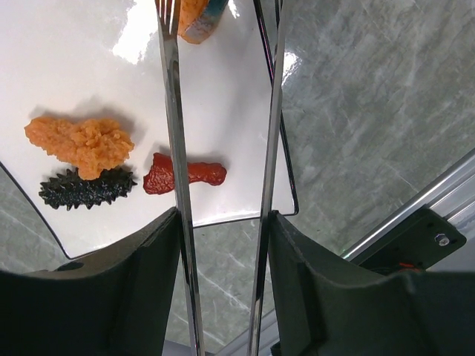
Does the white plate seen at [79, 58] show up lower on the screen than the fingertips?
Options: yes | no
no

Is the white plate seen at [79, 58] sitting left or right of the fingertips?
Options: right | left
left

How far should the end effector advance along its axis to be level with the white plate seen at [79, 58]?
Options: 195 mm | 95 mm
95 mm

